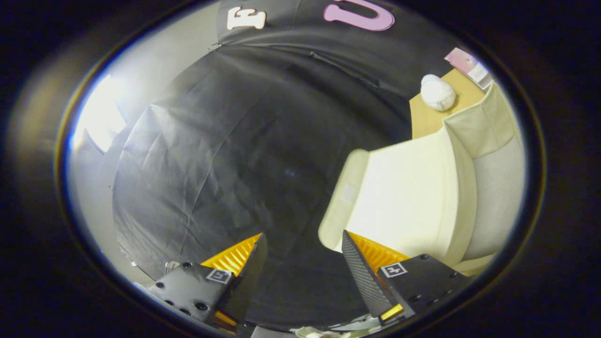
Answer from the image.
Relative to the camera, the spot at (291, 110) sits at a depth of 503 millimetres.
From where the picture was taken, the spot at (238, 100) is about 476 millimetres away.
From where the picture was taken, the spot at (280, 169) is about 465 millimetres away.
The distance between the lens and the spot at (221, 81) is 477 millimetres.
